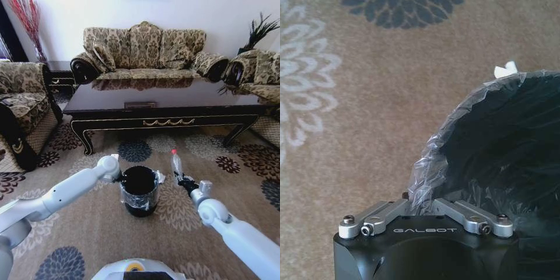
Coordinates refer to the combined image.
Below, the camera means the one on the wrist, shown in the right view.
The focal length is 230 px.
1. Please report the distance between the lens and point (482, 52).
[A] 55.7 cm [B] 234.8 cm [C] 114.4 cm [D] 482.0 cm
A
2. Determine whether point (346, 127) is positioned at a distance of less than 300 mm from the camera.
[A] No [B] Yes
A
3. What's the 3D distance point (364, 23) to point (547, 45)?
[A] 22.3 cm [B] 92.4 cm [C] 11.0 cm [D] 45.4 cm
D
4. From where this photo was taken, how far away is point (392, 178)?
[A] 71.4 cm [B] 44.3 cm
B
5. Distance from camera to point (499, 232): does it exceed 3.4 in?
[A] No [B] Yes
B
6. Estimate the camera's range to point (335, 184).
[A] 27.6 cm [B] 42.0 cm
B
